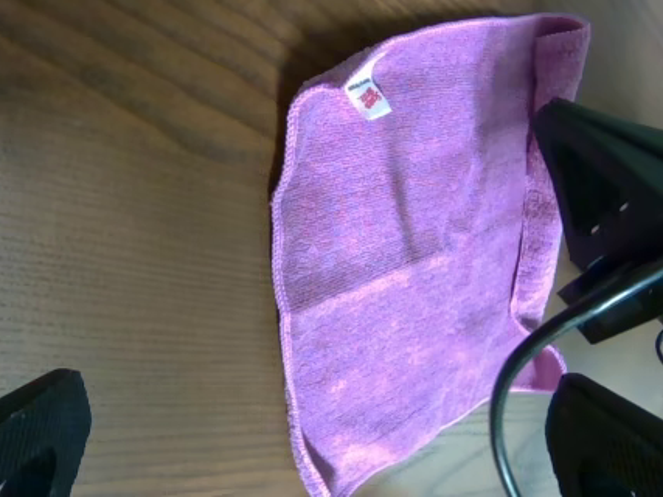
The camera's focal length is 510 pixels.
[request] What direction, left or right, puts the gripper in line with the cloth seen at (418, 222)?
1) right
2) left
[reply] 1
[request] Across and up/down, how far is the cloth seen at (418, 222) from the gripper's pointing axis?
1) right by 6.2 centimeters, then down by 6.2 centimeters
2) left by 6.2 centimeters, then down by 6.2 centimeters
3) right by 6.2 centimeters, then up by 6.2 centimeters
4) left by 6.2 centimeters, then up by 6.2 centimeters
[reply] 1
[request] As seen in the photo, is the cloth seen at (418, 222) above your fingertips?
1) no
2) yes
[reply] 2
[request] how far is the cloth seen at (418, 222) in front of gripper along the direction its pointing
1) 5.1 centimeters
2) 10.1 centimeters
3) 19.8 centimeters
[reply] 3
